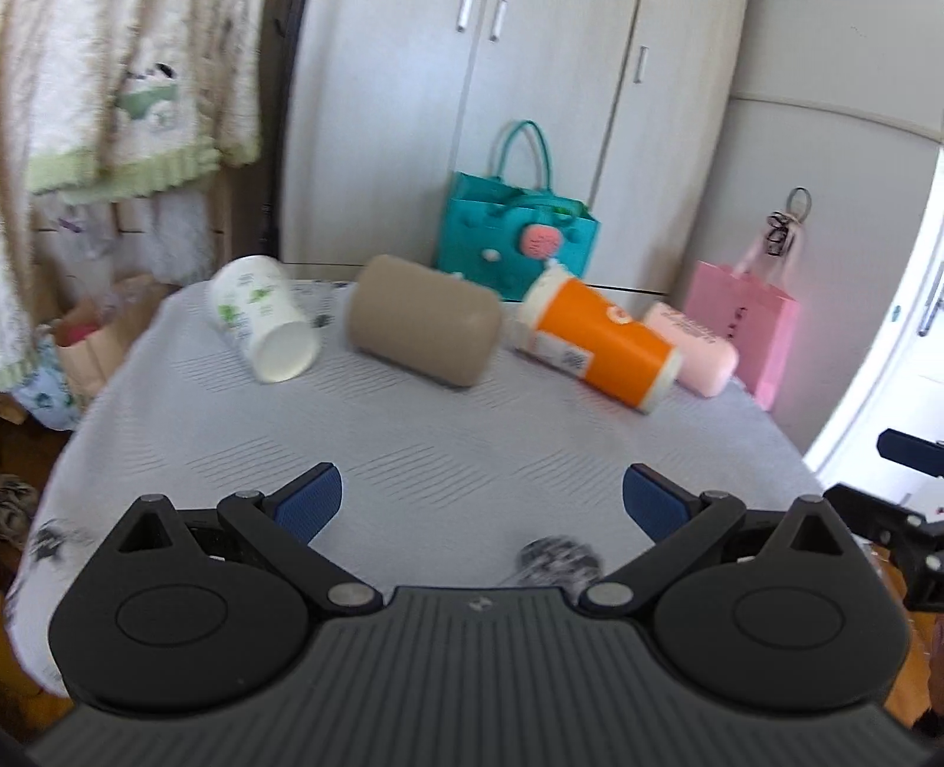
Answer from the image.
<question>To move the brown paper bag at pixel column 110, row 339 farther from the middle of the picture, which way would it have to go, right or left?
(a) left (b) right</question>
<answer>a</answer>
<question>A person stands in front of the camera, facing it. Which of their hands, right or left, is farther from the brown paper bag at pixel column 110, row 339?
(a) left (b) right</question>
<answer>a</answer>
